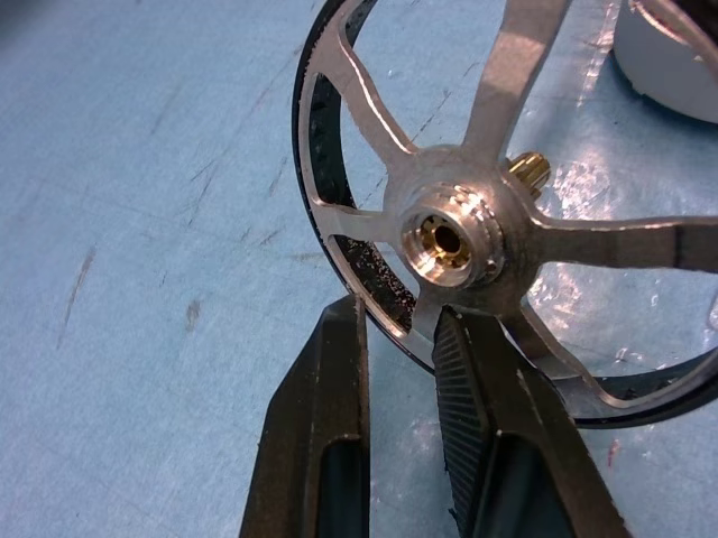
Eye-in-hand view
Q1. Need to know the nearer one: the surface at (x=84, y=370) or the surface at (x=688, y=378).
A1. The surface at (x=688, y=378)

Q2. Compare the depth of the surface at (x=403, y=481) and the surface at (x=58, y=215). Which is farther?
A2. The surface at (x=58, y=215)

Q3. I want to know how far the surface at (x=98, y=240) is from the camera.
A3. 208 millimeters

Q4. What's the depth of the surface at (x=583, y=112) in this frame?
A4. 174 millimeters

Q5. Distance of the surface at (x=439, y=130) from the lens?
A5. 188 millimeters

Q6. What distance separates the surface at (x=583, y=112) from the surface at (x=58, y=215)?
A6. 249 millimeters

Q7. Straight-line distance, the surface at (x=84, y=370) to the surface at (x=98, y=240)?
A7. 65 millimeters

